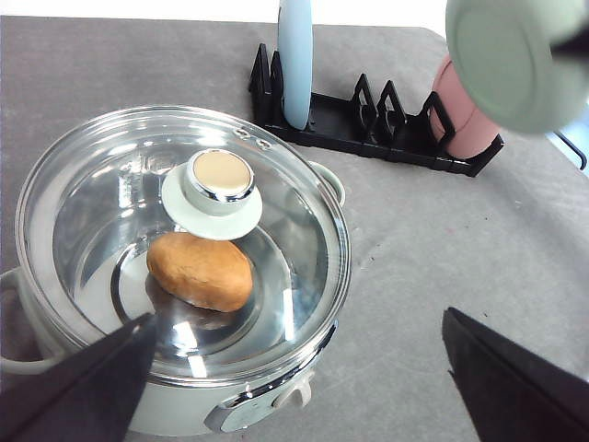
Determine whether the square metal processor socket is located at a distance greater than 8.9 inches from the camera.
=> Can't see any square metal processor socket
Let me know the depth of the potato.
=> About 13.4 inches
